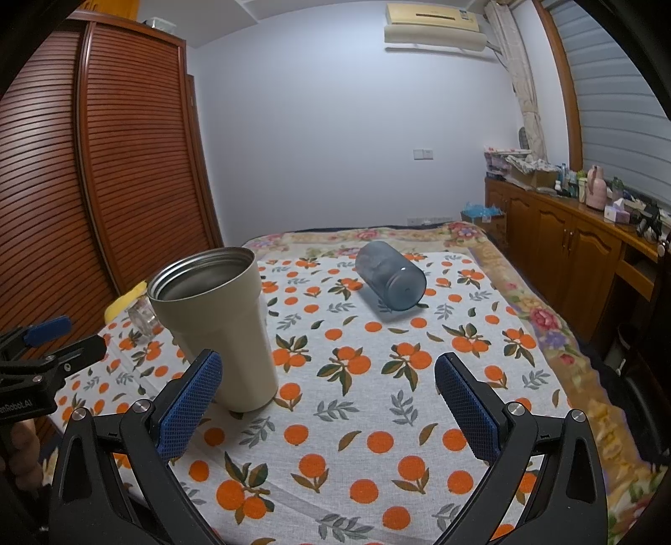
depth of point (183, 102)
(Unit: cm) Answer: 101.2 cm
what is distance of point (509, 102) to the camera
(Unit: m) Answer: 1.510 m
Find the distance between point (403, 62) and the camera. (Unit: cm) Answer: 154.6 cm
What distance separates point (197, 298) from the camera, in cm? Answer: 14.2 cm
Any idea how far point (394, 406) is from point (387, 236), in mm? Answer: 1261 mm
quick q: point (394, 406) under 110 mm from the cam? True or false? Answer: false
